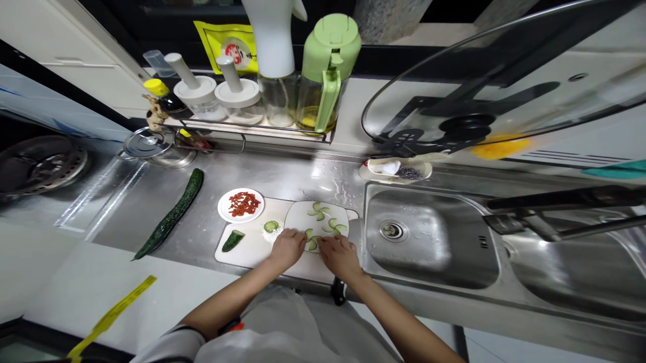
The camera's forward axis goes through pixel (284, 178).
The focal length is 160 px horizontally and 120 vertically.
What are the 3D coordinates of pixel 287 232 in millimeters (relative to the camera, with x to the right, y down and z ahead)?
(9, 195, 433)

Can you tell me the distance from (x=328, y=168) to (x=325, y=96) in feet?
1.351

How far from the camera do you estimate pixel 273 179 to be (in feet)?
1.898

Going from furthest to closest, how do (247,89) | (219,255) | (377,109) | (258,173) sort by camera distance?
(258,173), (219,255), (377,109), (247,89)

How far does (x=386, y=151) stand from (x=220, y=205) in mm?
526

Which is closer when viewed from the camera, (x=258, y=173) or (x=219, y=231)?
(x=219, y=231)

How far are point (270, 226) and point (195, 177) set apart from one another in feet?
1.128

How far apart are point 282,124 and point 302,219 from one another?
36.0cm

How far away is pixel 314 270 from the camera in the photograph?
17.00 inches

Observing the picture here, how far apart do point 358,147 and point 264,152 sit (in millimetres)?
335

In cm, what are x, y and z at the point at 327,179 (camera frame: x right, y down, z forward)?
(15.3, 0.7, 56.3)

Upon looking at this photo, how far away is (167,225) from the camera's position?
1.633 feet

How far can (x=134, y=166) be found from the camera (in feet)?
2.155

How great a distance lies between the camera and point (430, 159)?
40.9 cm

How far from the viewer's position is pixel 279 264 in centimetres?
35.9

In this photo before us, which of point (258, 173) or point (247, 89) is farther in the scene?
point (258, 173)

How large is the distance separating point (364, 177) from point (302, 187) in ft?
0.725

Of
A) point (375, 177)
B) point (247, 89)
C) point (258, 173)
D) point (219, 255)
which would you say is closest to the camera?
point (247, 89)

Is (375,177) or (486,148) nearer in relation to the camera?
(486,148)

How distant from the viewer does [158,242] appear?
492 millimetres

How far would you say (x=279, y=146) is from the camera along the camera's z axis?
0.604 m

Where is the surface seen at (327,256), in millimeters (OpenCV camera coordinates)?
(104, 248, 384)

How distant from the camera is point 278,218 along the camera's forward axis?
1.654 feet
